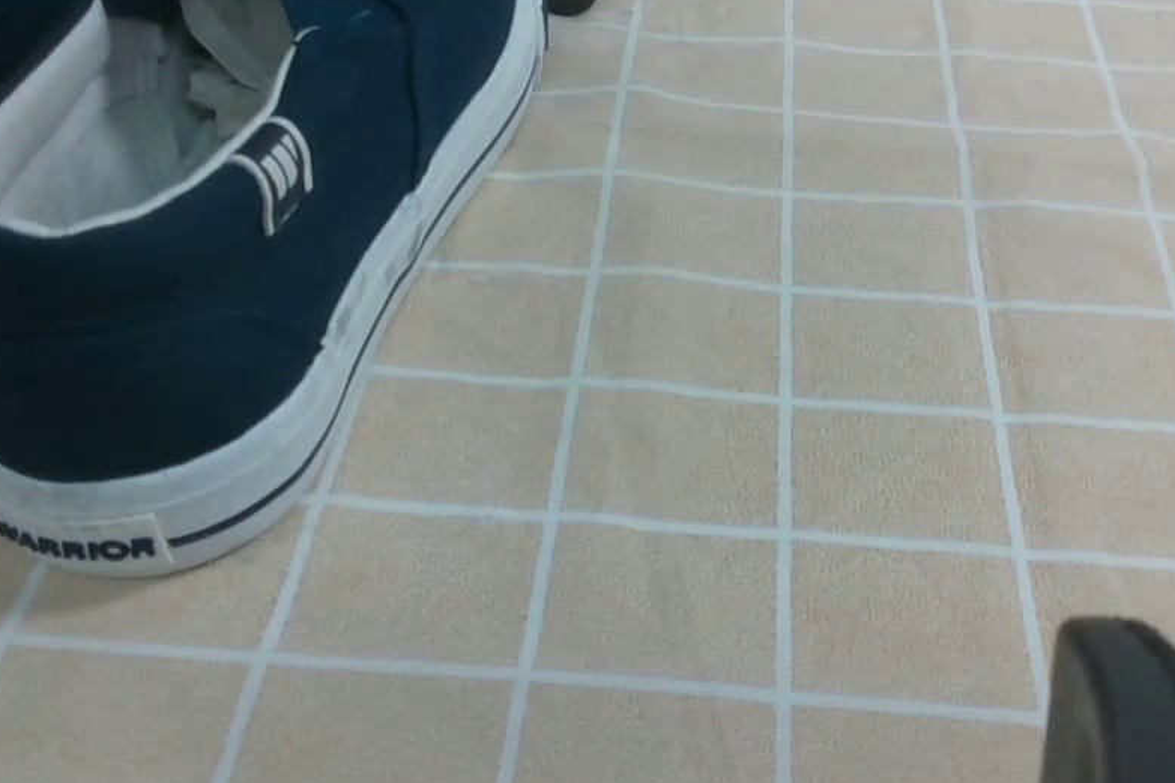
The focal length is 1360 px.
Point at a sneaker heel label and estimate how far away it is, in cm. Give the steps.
Pixel: (114, 543)
Opposite edges: (11, 542), (166, 542)
Size in pixels = 166 - 11 = 155 px
Actual size ≈ 2.9 cm
Depth = focal length * actual size / size in pixels = 1360 * 2.9 / 155 = 25.4 cm
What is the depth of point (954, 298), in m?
0.33
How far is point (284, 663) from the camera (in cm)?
25.0
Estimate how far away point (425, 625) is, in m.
0.26
